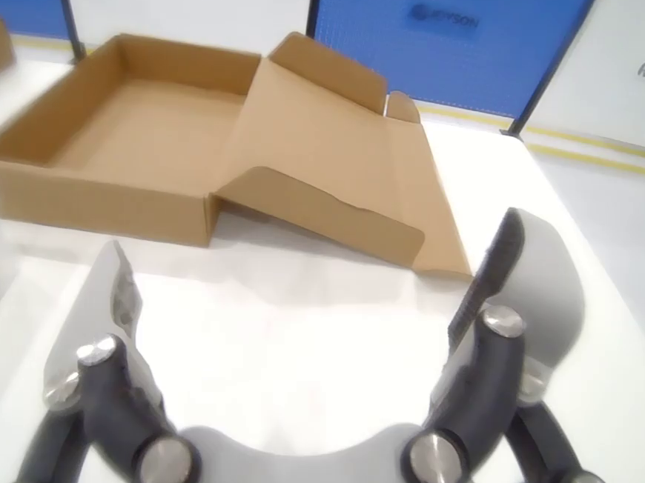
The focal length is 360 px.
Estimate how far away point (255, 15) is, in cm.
210.6
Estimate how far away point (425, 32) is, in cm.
209.6
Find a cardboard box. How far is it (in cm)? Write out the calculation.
Position in the image: (150, 132)
Edges: (23, 113), (432, 161)
Apparent size = √((432 − 23)² + (161 − 113)²) = 412 px
True size ≈ 49.0 cm
Distance from the camera = focal length × true size / apparent size = 360 × 49.0 / 412 = 42.8 cm
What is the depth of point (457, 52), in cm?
216.7
